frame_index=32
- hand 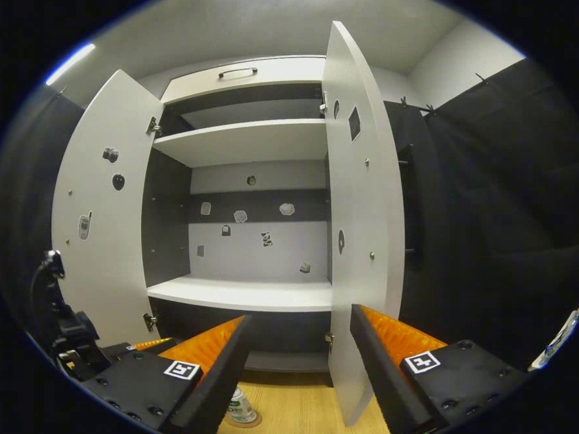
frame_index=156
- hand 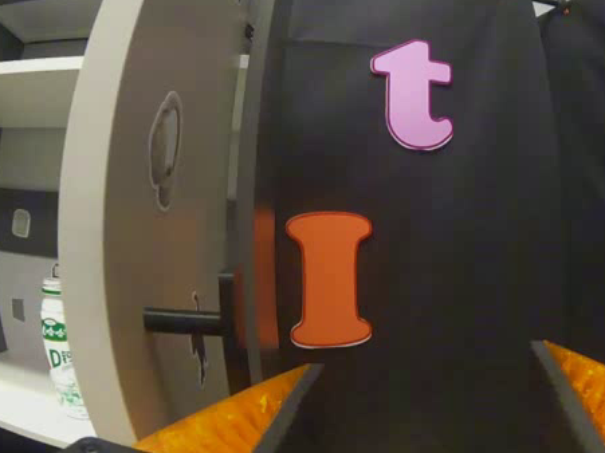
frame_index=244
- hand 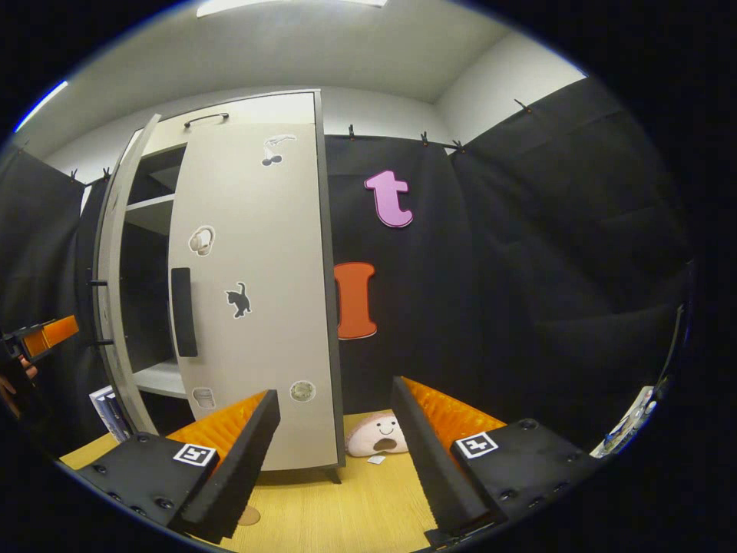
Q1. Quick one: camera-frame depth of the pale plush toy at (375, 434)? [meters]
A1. 0.642 m

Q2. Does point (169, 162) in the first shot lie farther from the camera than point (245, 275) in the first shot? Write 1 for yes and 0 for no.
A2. 0

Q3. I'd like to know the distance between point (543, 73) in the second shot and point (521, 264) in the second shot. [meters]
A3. 0.537 m

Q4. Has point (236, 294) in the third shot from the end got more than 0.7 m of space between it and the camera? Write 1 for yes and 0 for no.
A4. 0

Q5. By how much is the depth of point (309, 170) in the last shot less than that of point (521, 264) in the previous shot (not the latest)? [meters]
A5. 0.449 m

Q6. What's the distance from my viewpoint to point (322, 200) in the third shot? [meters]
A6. 0.409 m

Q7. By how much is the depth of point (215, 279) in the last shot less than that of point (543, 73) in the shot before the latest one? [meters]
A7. 0.500 m

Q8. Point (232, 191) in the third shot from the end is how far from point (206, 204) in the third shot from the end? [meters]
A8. 0.109 m

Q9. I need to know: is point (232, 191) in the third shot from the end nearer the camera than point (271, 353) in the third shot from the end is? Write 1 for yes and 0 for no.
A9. 0

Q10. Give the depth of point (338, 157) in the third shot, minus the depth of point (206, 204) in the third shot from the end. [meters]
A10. 0.236 m

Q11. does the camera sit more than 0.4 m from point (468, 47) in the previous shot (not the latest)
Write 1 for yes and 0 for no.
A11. 1

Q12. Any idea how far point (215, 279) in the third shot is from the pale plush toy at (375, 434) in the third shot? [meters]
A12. 0.705 m

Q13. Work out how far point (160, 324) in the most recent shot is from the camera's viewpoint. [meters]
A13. 0.521 m

